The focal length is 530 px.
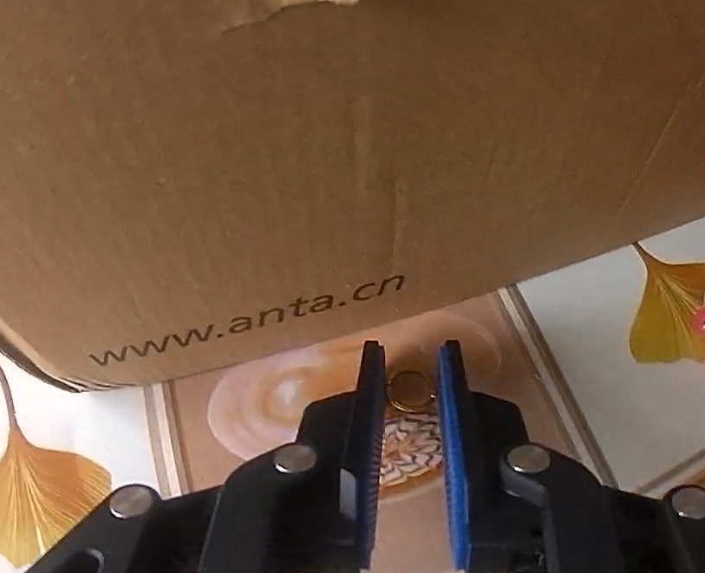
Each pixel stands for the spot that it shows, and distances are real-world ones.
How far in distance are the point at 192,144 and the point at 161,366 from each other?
7.2cm

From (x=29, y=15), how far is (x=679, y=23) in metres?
0.100

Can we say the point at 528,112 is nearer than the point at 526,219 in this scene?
Yes

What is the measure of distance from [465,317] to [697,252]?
8.6 cm

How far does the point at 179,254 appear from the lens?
0.300ft

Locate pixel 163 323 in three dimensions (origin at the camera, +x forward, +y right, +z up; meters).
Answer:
(0.110, -0.041, -0.009)

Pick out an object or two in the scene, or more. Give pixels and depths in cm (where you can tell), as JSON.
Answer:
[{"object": "box", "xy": [323, 94], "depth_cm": 6.9}, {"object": "gold ring", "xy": [414, 390]}]

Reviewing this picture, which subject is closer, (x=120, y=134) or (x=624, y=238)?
(x=120, y=134)

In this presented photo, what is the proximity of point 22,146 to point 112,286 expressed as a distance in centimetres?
3.7

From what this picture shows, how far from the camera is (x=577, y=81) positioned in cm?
8.0

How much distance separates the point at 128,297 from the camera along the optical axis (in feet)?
0.322

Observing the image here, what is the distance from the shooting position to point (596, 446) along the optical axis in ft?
0.396

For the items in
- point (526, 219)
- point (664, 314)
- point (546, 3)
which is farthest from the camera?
point (664, 314)

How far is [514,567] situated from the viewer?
70 millimetres

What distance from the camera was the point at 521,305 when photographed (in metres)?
0.143

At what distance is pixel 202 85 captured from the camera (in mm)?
63

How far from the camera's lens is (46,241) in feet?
0.258

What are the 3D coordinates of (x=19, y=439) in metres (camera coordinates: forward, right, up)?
(0.124, -0.094, -0.045)
